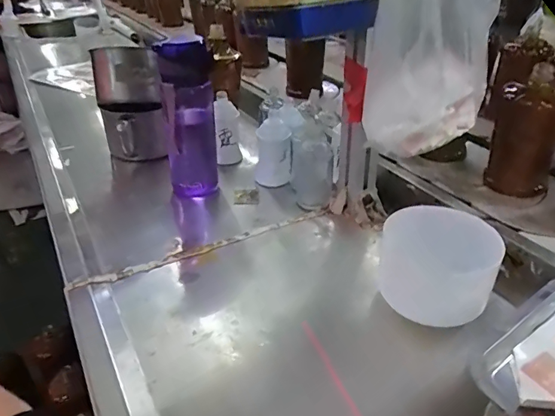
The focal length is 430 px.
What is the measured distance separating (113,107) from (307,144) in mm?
321

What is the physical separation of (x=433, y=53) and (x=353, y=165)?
224 millimetres

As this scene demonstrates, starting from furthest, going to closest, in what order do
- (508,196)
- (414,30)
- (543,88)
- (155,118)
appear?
(155,118)
(508,196)
(543,88)
(414,30)

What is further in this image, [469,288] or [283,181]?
[283,181]

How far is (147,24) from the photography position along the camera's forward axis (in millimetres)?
1564

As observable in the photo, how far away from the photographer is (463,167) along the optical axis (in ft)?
2.230

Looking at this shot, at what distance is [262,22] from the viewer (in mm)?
440

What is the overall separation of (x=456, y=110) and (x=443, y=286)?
185 millimetres

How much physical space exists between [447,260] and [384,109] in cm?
16.8

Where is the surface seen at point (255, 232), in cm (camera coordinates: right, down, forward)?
(-3.0, 3.4, 60.1)

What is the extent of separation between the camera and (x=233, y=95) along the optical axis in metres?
0.827

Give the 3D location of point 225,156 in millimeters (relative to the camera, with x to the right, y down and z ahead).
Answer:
(-91, -91, 764)

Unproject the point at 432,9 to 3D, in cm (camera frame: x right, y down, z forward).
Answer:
(13.9, -17.8, 37.6)

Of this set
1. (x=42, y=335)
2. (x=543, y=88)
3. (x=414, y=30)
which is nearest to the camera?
(x=414, y=30)

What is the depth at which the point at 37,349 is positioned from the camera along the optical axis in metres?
0.953

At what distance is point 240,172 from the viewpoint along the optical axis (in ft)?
2.440

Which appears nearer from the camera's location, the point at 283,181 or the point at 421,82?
the point at 421,82

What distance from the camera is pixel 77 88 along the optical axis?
112.1cm

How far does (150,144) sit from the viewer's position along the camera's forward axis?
741 mm

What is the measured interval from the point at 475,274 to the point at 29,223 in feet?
5.722

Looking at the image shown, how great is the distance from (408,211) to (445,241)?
2.15 inches

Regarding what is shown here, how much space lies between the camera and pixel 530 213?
22.60 inches

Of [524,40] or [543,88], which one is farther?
[524,40]
